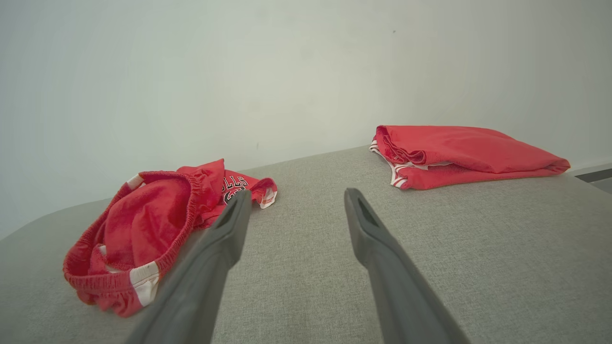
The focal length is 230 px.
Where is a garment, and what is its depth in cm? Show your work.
Position in the image: (169, 203)
Edge pixels: (77, 292), (226, 170)
Apparent span = √((226 − 77)² + (292 − 170)²) = 193 px
Actual span ≈ 22.3 cm
Distance from the camera = focal length × actual span / apparent span = 230 × 22.3 / 193 = 26.6 cm
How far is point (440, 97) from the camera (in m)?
0.60
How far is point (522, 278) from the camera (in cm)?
18.4
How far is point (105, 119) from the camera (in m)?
0.61
